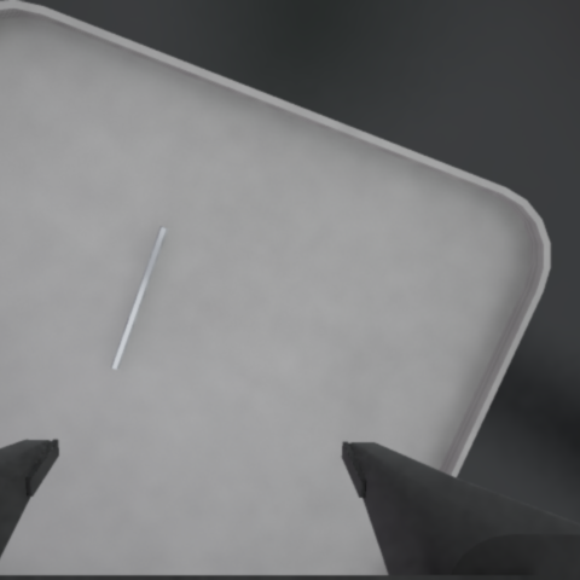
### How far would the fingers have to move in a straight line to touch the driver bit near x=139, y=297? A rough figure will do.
About 0.13 m.

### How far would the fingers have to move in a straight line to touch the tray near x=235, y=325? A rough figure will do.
About 0.13 m.

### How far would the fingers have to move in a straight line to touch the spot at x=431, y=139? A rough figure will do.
About 0.18 m.

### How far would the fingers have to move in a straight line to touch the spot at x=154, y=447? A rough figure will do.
About 0.14 m.

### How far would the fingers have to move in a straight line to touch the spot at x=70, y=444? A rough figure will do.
About 0.15 m.

